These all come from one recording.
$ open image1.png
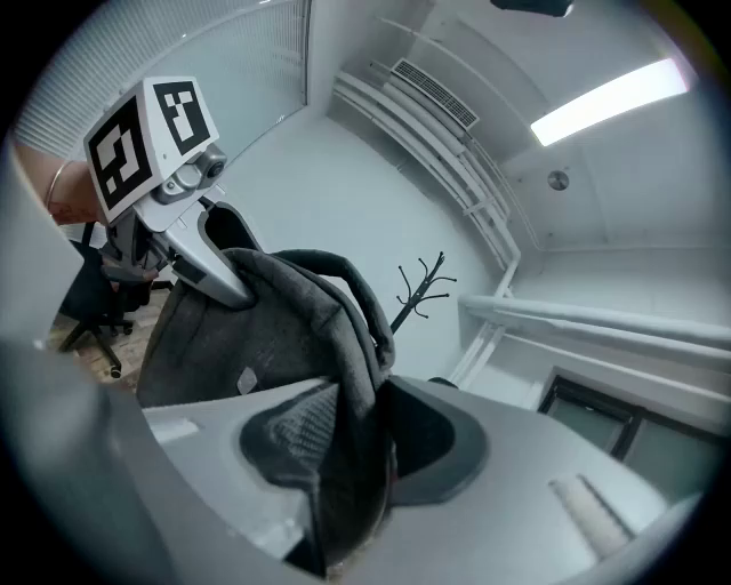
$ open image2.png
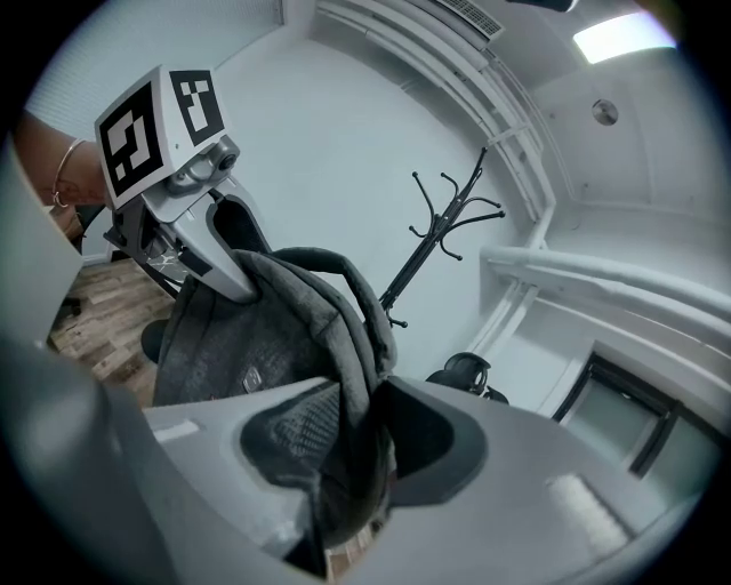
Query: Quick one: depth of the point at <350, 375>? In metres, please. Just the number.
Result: 0.10
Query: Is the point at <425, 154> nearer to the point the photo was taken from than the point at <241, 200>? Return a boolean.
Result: False
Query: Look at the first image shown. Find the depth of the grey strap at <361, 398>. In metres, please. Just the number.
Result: 0.09
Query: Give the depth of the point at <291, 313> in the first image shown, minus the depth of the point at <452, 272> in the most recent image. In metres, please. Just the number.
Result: -1.40
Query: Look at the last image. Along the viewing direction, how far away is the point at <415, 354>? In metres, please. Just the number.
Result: 1.67
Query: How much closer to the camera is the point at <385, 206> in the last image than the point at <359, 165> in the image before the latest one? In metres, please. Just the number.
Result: 0.39
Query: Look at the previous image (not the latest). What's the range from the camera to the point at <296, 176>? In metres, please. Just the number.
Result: 1.49
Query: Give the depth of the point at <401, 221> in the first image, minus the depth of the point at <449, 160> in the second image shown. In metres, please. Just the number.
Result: 0.55
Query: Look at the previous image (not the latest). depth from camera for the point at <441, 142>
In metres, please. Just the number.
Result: 1.26
